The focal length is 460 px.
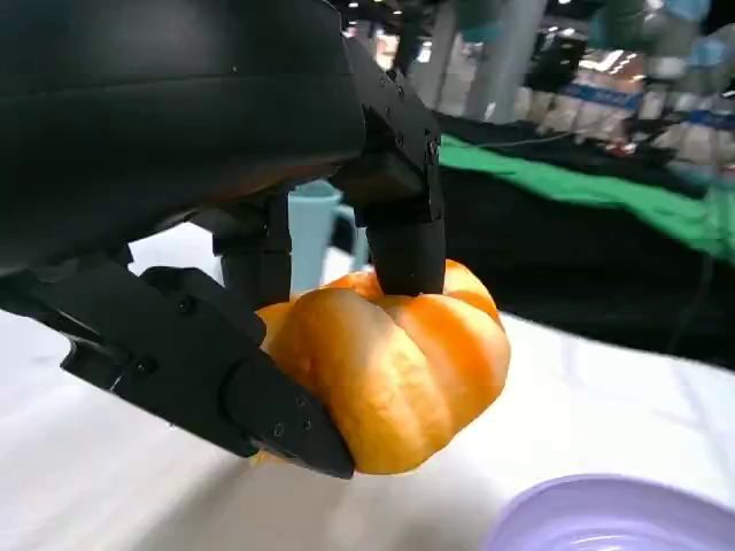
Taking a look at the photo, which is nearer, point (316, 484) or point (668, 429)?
point (316, 484)

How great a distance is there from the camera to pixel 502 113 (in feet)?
5.662

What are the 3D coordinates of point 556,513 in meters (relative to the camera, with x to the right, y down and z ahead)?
(0.076, 0.099, 0.187)

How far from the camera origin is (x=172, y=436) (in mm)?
214

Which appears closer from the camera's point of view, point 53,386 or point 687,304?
point 53,386

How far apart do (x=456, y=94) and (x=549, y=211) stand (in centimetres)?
138.5

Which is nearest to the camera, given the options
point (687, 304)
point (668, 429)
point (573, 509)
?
point (573, 509)

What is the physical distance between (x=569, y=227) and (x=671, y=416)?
28.0cm

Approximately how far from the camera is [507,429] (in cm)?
27.0

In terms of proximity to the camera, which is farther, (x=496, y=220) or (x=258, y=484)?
(x=496, y=220)

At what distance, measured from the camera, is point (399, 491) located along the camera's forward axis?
21.1 cm

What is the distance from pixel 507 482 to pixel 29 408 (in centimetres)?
23.6

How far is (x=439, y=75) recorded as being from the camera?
1.762 m

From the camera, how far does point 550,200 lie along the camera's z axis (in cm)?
55.2

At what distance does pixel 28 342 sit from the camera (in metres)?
0.253

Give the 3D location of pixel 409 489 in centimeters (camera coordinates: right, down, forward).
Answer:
(1.7, 10.1, 21.4)

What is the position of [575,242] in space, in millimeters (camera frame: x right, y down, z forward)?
(246, -42, 550)

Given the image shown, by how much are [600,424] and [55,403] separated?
0.316 meters

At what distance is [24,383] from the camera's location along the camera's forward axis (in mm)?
224

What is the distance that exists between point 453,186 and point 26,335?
1.550 ft

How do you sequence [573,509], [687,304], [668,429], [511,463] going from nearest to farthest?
[573,509], [511,463], [668,429], [687,304]

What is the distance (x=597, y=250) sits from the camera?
0.547 meters

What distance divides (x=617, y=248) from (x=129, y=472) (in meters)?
0.547
